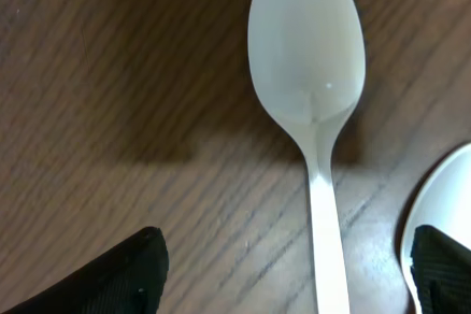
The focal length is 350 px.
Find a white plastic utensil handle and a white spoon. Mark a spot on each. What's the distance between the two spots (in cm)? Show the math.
White plastic utensil handle: pixel (330, 268), depth ≈ 13.2 cm
White spoon: pixel (464, 204), depth ≈ 12.2 cm
Difference in the image plane ≈ 5.3 cm
Depth difference = 13.2 - 12.2 = 1.0 cm
Straight-line distance = √(difference in the image plane² + depth difference²) = √(5.3² + 1.0²) = 5.4 cm
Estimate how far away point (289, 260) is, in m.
0.132
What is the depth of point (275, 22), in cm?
11.4
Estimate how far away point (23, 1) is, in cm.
11.7
